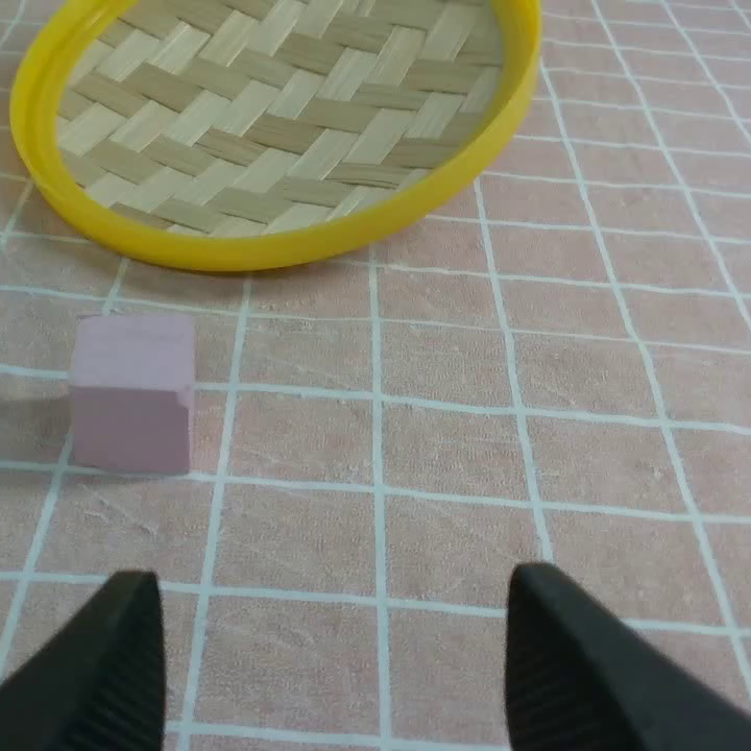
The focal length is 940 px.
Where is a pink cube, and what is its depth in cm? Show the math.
Position in the image: (134, 356)
Opposite edges: (132, 315), (132, 471)
Size in the image = 471 - 315 = 156 px
Real size ≈ 4.7 cm
Depth = focal length · real size / size in the image = 940 · 4.7 / 156 = 28.3 cm
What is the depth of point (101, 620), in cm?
10.0
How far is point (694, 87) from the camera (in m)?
0.506
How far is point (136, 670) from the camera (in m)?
0.101
